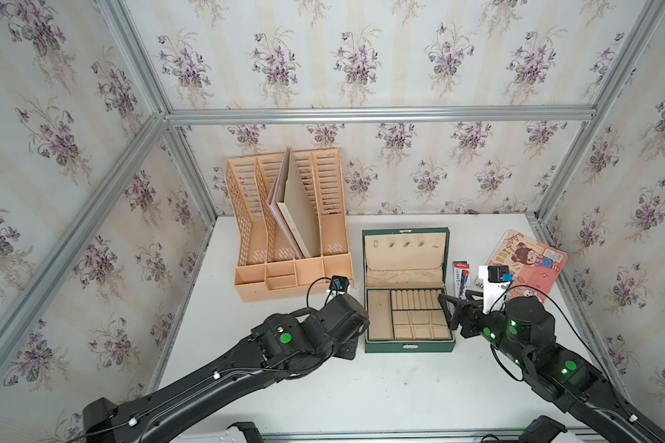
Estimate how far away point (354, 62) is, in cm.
89.3
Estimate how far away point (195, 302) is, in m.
1.019
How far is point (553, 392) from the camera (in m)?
0.522
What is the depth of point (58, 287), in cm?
60.7
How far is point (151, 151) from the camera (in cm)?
86.7
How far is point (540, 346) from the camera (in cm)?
53.8
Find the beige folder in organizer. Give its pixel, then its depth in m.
(294, 206), 1.011 m
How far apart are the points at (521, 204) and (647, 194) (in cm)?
43.2
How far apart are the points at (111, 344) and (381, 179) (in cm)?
85.8
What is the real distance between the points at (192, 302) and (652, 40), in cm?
137.1
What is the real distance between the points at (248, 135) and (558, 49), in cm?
87.1
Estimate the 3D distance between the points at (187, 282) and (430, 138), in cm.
88.8
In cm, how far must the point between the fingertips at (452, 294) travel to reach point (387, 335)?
23.7
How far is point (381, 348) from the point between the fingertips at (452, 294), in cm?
25.5
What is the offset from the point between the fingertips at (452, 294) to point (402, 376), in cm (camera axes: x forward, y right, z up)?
12.7, -9.4, -22.5
